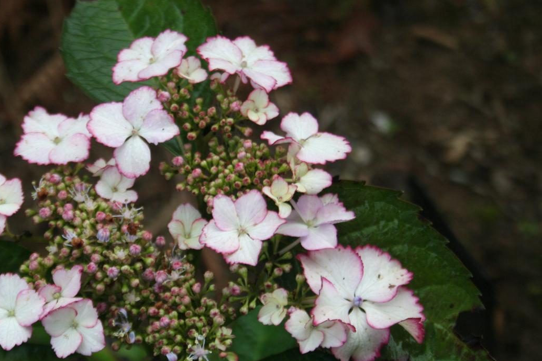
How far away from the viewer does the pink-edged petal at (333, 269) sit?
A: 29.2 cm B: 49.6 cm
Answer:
A: 29.2 cm
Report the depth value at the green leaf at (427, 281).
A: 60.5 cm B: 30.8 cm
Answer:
B: 30.8 cm
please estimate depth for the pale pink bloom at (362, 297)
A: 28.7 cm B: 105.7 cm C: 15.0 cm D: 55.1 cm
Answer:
A: 28.7 cm
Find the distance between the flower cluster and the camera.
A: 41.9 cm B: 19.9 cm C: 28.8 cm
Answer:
C: 28.8 cm
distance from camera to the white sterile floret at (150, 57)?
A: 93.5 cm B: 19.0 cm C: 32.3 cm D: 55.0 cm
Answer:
C: 32.3 cm
